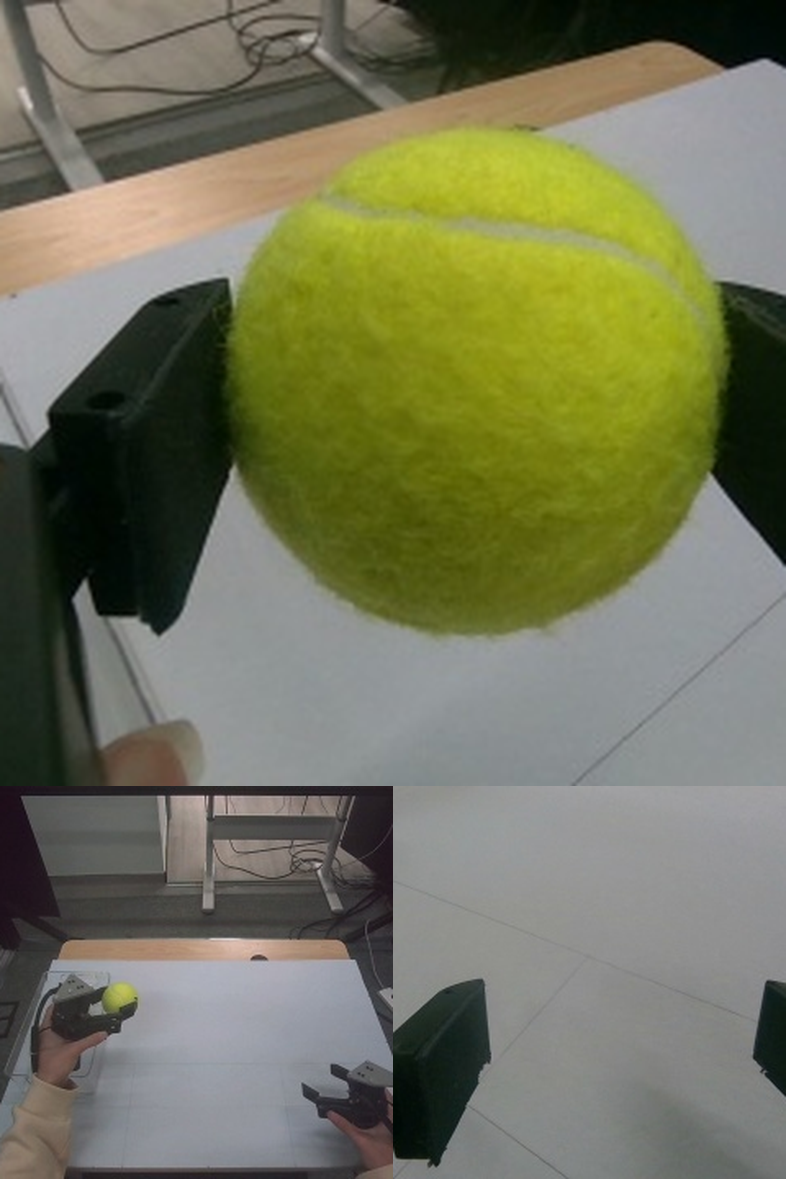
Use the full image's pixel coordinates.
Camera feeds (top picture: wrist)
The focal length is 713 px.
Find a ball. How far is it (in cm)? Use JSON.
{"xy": [473, 377], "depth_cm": 8.0}
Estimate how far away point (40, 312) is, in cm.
32.3
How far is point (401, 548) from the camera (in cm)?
8.8
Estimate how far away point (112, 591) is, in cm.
8.1
